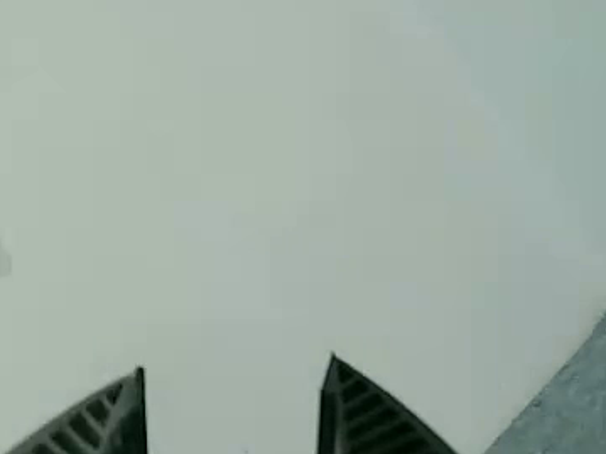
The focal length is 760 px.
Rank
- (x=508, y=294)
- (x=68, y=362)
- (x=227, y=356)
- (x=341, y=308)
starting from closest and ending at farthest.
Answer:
(x=68, y=362) → (x=227, y=356) → (x=341, y=308) → (x=508, y=294)

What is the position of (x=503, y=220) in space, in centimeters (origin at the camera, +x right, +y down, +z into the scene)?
(18.3, -0.6, 72.4)

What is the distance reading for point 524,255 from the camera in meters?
0.723

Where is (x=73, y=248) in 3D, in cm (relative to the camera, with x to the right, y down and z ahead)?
(-16.1, 1.5, 52.2)

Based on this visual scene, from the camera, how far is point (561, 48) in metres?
0.709

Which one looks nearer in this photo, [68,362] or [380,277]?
[68,362]

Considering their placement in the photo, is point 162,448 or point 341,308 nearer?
point 162,448

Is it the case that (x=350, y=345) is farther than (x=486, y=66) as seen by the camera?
No

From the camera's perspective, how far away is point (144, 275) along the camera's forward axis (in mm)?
540

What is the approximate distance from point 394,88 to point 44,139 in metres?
0.328

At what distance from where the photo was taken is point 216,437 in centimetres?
52.3

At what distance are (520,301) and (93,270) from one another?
385mm

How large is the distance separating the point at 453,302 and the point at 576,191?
0.603 ft

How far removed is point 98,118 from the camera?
1.854 ft

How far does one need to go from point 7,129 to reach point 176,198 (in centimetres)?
13.2

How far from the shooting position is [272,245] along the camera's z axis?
1.965 feet

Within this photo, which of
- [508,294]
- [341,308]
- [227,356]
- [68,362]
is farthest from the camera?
[508,294]

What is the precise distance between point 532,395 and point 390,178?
0.221 meters

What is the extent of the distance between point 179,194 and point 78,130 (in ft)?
0.292

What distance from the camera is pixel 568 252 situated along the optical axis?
2.468 ft

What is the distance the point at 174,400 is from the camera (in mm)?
518

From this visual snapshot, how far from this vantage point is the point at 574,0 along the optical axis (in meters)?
0.684

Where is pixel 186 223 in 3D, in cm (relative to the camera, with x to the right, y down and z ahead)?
(-8.8, -0.3, 57.1)
